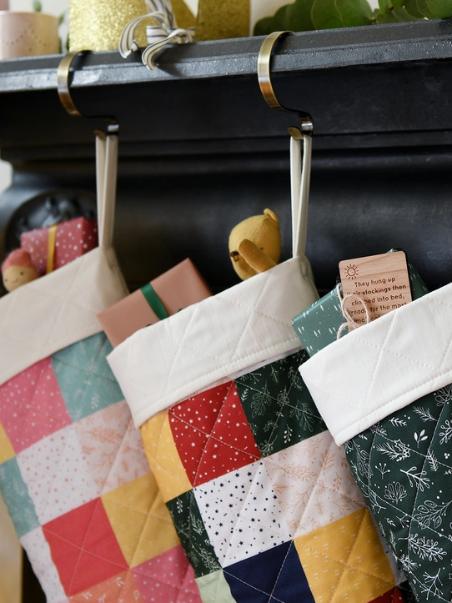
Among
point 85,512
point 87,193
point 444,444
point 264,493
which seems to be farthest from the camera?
point 87,193

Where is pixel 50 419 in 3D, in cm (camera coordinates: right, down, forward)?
(-23, 15, 89)

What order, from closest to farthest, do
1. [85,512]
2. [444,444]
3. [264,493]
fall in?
[444,444], [264,493], [85,512]

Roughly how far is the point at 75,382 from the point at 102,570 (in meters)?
0.24

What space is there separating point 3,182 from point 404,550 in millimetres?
838

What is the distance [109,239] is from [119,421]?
0.24 meters

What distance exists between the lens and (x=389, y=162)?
0.82 metres

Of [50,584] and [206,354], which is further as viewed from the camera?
[50,584]

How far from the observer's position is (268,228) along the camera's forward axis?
0.78m

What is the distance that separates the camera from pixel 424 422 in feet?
2.09

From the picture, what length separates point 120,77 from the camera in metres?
0.79

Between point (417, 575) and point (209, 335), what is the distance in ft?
1.05

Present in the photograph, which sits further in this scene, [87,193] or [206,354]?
[87,193]

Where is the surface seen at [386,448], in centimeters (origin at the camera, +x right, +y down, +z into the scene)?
(15, 14, 65)

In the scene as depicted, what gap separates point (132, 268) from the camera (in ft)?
3.39

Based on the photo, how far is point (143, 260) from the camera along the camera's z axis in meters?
1.02

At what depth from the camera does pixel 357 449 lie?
0.68m

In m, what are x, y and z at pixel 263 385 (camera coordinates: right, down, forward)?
(0.04, 0.09, 0.75)

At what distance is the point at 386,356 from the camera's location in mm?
652

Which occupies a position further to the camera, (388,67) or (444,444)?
(388,67)

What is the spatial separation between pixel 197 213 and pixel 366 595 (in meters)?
0.53

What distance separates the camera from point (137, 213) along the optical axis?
1015 millimetres

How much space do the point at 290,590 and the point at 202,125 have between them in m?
0.58
